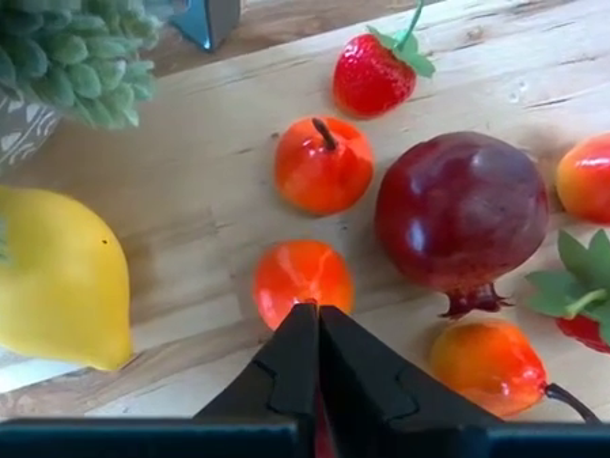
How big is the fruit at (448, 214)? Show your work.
Physical size ≈ 4.6 cm
Opposite edges: (383, 178), (527, 258)
Size in pixels = √((527 - 383)² + (258 - 178)²) = 165 px
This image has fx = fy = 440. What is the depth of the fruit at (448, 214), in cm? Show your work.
Depth = focal length × physical size / size in pixels = 440 × 4.6 / 165 = 12.3 cm
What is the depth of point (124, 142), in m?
0.156
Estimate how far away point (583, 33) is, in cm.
16.2
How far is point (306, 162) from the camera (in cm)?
13.5
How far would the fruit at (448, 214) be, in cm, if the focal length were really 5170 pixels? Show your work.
Depth = focal length × physical size / size in pixels = 5170 × 4.6 / 165 = 144.1 cm
